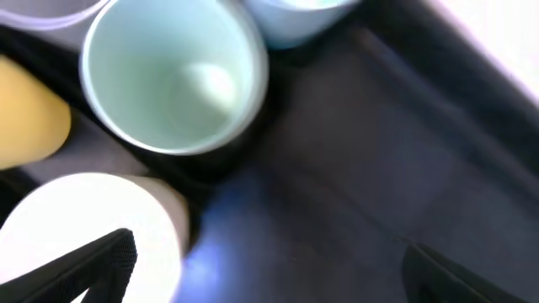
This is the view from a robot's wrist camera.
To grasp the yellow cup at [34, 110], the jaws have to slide left.
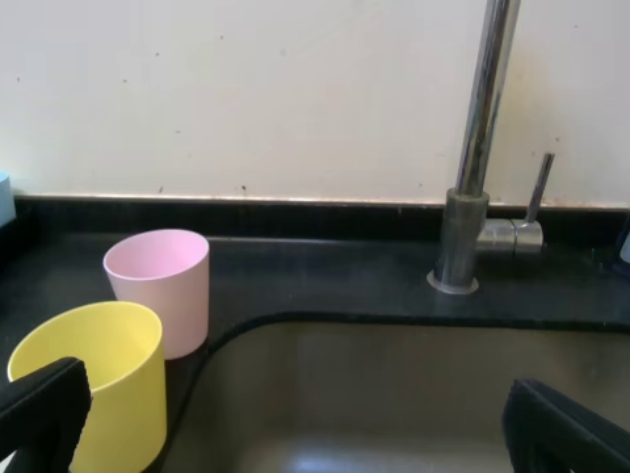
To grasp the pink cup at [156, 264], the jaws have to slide left.
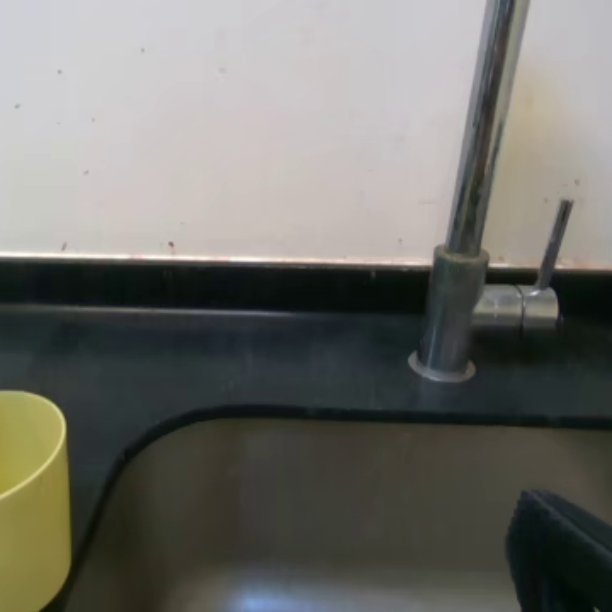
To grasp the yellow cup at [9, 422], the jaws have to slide left.
